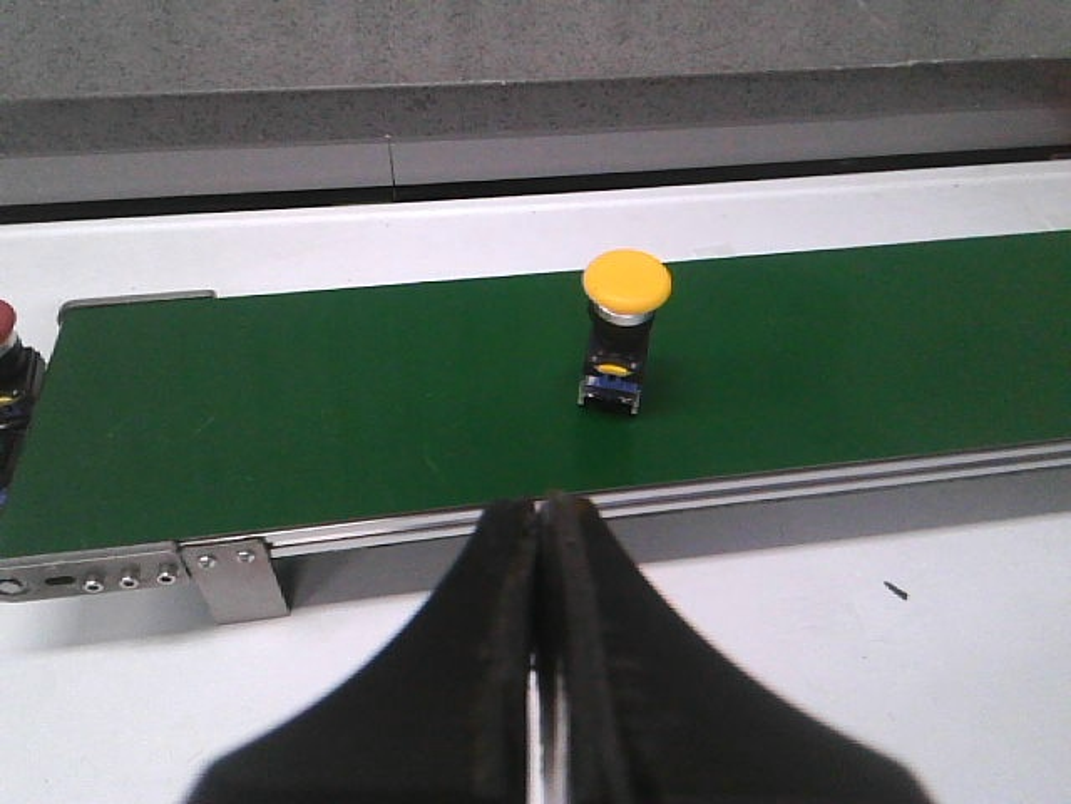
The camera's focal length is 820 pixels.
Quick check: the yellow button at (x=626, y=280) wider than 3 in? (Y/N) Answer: N
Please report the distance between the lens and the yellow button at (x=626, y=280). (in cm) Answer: Approximately 34.5 cm
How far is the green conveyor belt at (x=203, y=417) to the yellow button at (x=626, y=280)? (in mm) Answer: Approximately 206 mm
